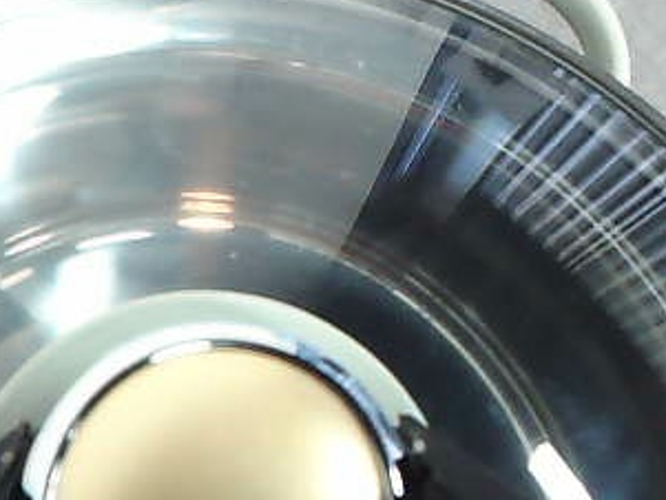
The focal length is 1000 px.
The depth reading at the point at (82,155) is 21.0 cm.
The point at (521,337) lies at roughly 22.3 cm from the camera.
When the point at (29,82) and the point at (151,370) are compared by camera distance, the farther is the point at (29,82).
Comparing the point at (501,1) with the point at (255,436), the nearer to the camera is the point at (255,436).
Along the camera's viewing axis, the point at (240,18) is 20.6 cm out.
